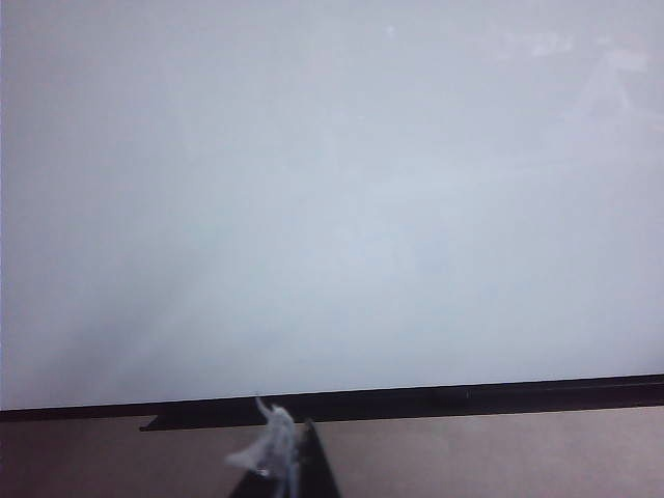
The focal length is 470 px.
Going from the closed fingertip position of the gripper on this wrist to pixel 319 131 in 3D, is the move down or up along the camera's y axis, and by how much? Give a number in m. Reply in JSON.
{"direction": "up", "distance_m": 0.136}

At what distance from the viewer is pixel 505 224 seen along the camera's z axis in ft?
1.326

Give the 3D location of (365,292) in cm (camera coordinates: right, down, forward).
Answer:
(2.3, 4.0, 44.4)

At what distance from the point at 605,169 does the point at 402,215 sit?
0.541 feet

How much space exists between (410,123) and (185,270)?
254 mm

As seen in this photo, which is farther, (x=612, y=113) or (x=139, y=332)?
(x=139, y=332)

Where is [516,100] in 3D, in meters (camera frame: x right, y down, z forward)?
(0.135, -0.115, 0.363)

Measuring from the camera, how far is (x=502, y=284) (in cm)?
42.7

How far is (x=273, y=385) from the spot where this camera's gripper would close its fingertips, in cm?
42.7

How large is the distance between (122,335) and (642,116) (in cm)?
51.8

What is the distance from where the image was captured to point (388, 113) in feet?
1.232

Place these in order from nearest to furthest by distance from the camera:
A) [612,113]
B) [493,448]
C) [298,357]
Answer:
[612,113], [298,357], [493,448]

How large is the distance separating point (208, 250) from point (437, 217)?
0.708 feet

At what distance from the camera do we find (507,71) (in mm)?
355

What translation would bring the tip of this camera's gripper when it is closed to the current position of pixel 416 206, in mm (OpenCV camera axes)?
(74, -75, 310)

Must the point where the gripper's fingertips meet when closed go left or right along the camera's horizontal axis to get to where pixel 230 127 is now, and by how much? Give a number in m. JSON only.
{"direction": "left", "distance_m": 0.084}

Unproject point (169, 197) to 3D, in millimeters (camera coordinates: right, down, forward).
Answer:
(-157, -48, 432)

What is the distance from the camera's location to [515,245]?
0.411 metres

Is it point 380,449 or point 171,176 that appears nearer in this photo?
point 171,176

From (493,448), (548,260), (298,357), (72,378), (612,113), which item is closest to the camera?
(612,113)

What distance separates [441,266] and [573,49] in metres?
0.196

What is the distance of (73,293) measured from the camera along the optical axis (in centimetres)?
48.6

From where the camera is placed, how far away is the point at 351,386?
49.3cm

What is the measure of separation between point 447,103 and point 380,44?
68mm

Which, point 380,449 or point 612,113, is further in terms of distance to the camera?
point 380,449

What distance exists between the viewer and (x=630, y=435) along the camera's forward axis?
4.044 ft

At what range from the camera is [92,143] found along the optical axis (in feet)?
1.387
